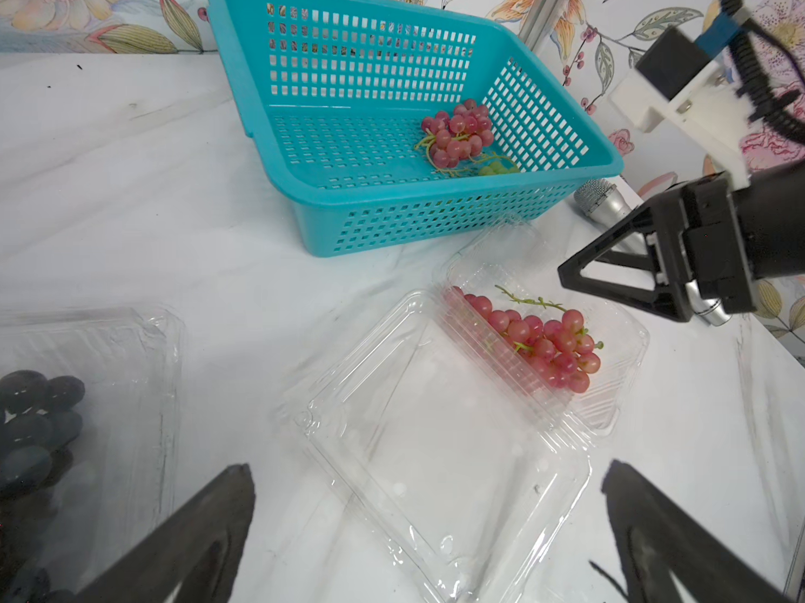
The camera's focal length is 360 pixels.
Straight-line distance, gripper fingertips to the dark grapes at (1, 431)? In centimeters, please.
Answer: Roughly 20.7 cm.
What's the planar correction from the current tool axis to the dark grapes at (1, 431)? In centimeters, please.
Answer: 19.5 cm to the left; 4.3 cm down.
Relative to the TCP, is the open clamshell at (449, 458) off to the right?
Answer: Yes.
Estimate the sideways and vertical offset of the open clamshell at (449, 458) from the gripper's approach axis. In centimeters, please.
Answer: 1.3 cm to the right; 13.9 cm down.
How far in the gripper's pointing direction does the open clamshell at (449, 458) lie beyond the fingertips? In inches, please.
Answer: Roughly 4.7 in.
